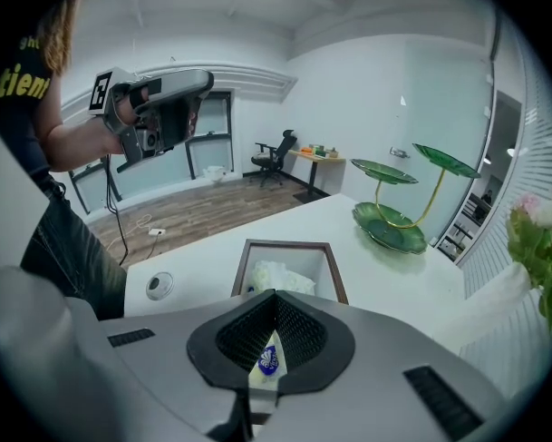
Q1. If you measured straight from the green leaf-shaped tiered stand at (x=398, y=216) to the brown-rimmed rectangular container at (x=241, y=267) with a ruler, what would you get? Answer in a sentence.
A1. My estimate is 1.8 feet.

Q2. From the camera's point of view, which is nearer: the brown-rimmed rectangular container at (x=241, y=267) or the green leaf-shaped tiered stand at (x=398, y=216)? Answer in a sentence.
A2. That's the brown-rimmed rectangular container.

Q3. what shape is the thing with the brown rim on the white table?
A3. it's rectangular, like an open box or tray.

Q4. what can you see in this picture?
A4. there's a green tiered stand, a brown-rimmed box, a white table, a black office chair, some flowers and a person holding a gripper device.

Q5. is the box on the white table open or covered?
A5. it's open at the top, with something pale inside.

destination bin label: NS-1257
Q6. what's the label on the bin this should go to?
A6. it's NS-1257

